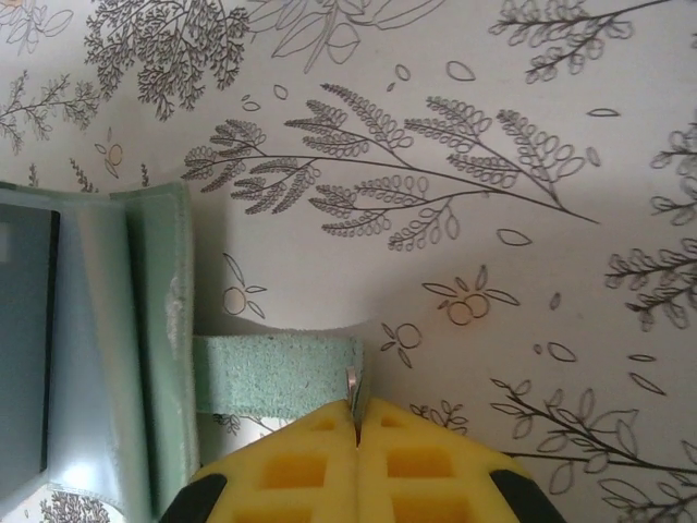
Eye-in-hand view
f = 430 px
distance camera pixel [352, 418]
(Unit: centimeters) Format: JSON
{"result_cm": 8.1}
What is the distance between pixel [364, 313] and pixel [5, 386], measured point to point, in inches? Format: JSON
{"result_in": 3.6}
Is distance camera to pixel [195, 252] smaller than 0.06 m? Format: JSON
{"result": false}
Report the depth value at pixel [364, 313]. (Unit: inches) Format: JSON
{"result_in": 3.9}
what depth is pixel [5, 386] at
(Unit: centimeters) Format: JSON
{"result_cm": 10.4}
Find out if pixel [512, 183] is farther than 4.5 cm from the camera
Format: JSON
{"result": true}
